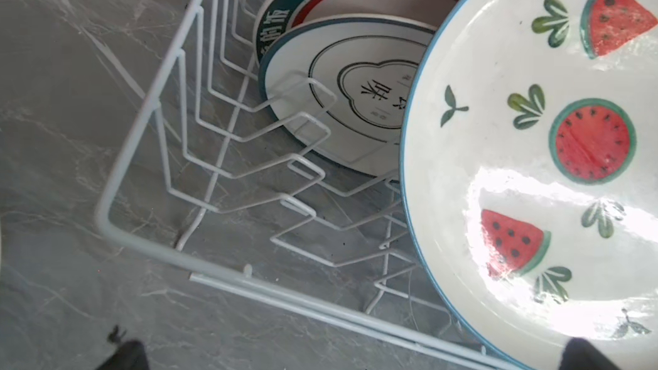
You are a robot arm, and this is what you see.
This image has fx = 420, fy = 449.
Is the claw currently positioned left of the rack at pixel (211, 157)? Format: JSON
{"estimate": false}
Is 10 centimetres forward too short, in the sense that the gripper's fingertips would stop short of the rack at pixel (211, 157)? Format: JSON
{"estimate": true}
